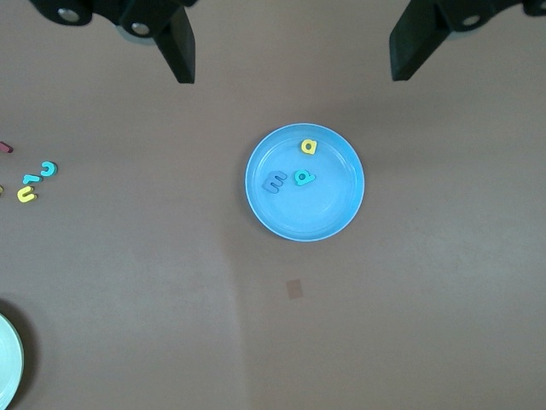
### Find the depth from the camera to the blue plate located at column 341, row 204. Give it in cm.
55.7

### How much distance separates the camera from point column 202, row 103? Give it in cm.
57.6

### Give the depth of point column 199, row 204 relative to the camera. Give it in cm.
55.7

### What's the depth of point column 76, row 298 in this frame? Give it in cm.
53.3

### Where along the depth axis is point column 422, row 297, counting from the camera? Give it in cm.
55.4

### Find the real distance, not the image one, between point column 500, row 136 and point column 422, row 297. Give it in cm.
32.2

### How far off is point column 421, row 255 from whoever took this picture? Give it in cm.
56.2

